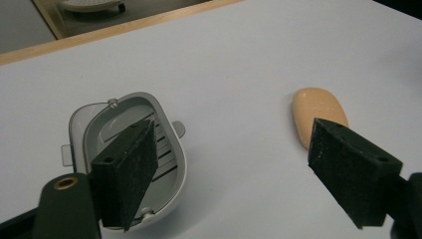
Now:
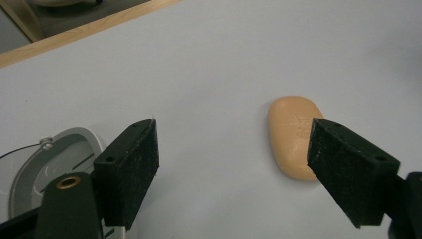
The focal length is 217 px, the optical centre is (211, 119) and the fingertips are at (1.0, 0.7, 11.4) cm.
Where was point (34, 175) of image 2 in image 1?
[100, 127]
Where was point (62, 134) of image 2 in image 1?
[127, 96]
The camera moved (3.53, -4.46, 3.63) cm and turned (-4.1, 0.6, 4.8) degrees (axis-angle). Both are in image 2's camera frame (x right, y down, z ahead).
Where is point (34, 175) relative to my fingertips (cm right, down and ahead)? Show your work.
Match in image 1: (100, 127)
Lens distortion: small
Without the rotation = (100, 127) rotated by (4.1, -0.6, -4.8) degrees = (98, 121)
Shift in x = 98 - 34 = 64 px
Pixels from centre = 98 - 211 = -113 px
Depth = (focal length * move right - pixels from centre * move ahead) / shift = (217 * 3.53 - (-113) * 3.63) / 64 = (766.01 - (-410.19)) / 64 = 1176.2 / 64 = 18.4 cm
Right of the camera ~ -15.2 cm
Down from the camera ~ 4.8 cm
From the fingertips = (right, down, depth) - fingertips = (-15.2, 4.8, 18.4) - (1.0, 0.7, 11.4) = (-16.2, 4.1, 7.0) cm
Between the fingers? no
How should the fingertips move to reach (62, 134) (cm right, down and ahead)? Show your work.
Match in image 1: (127, 96)
Lens distortion: small
Without the rotation = (127, 96) rotated by (4.1, -0.6, -4.8) degrees = (121, 87)
Shift in x = 121 - 62 = 59 px
Pixels from centre = 121 - 211 = -90 px
Depth = (focal length * move right - pixels from centre * move ahead) / shift = (217 * 3.53 - (-90) * 3.63) / 59 = (766.01 - (-326.7)) / 59 = 1092.71 / 59 = 18.5 cm
Right of the camera ~ -12.9 cm
Down from the camera ~ 1.3 cm
From the fingertips = (right, down, depth) - fingertips = (-12.9, 1.3, 18.5) - (1.0, 0.7, 11.4) = (-13.9, 0.6, 7.1) cm
Between the fingers? no
